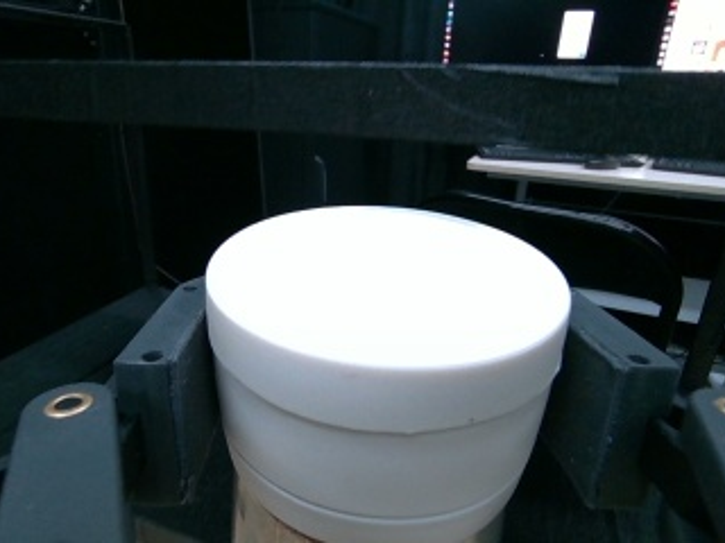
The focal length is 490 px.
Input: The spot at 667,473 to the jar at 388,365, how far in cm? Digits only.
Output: 4.2
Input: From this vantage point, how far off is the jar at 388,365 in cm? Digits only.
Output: 6.0
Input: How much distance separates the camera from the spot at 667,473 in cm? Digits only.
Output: 6.9
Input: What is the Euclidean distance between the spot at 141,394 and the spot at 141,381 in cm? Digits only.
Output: 0.2
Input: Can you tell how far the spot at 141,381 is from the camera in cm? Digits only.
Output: 6.8
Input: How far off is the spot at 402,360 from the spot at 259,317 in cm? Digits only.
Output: 2.1
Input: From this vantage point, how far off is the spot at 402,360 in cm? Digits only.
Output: 6.1
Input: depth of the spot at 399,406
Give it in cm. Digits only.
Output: 6.2
